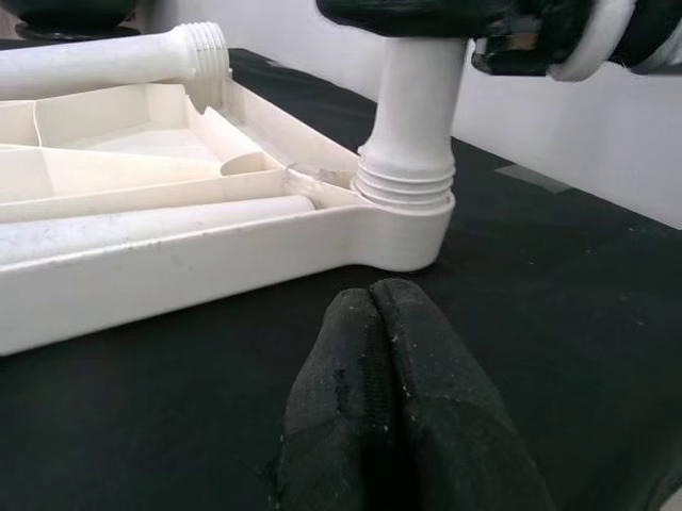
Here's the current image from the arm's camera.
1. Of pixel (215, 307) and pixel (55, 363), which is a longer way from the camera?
pixel (215, 307)
